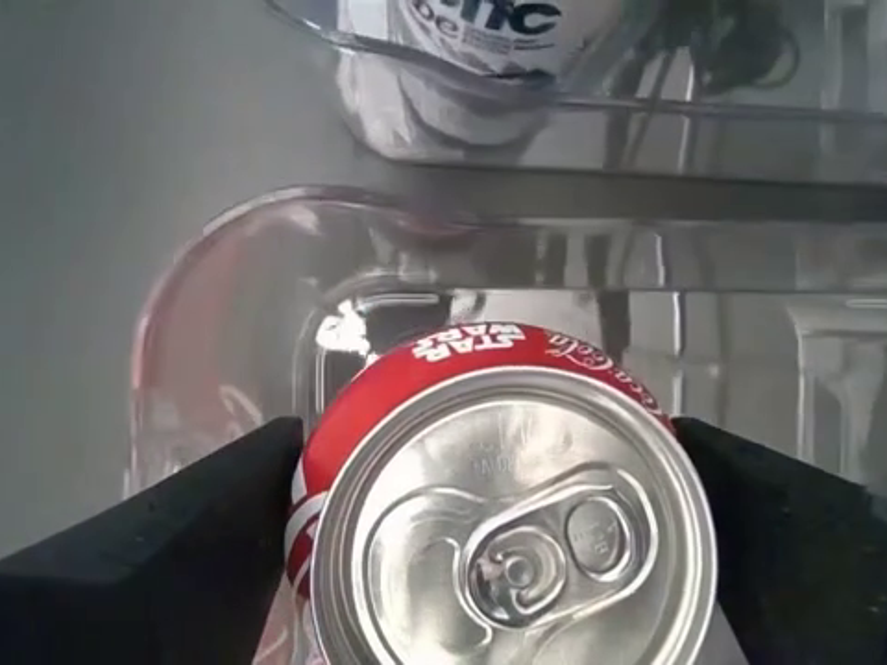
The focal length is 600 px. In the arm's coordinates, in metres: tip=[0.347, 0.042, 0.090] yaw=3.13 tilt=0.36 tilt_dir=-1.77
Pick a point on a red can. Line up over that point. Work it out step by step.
Red can: at (505, 527)
Going straight down, the gripper lands at: (500, 443)
Offset right in the picture ~ -0.004 m
Offset up in the picture ~ -0.005 m
Picture right, in the arm's axes = (cos(yaw), sin(yaw)) = (cos(3.13), sin(3.13)) = (-1.000, 0.012)
Picture up, in the arm's axes = (-sin(yaw), cos(yaw)) = (-0.012, -1.000)
Move = offset right * picture right + offset up * picture up = -0.004 * (-1.000, 0.012) + (-0.005) * (-0.012, -1.000) = (0.004, 0.005) m
Target = tip + move = (0.347, 0.042) + (0.004, 0.005) = (0.351, 0.047) m
Length of the move = sqrt(0.004**2 + 0.005**2) = 0.006 m
Lined up to begin with (within 0.02 m)? 0.006 < 0.02, so yes
